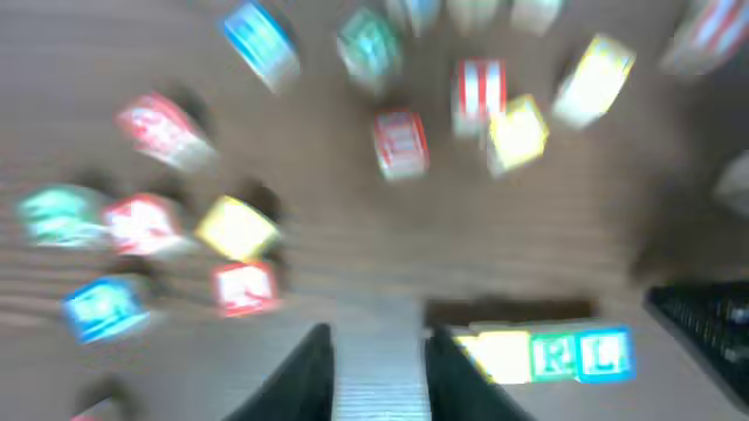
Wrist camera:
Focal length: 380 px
From this view, does the red-lettered cube seen at column 242, row 280 appear narrower than 5.1 centimetres? (yes/no)
yes

Measured from the camera's view, what's the offset of the red-lettered cube seen at column 242, row 280 from the yellow-topped cube seen at column 238, row 232 in left/right, up/down and forward/back?
right by 0.4 centimetres / down by 2.9 centimetres / back by 0.3 centimetres

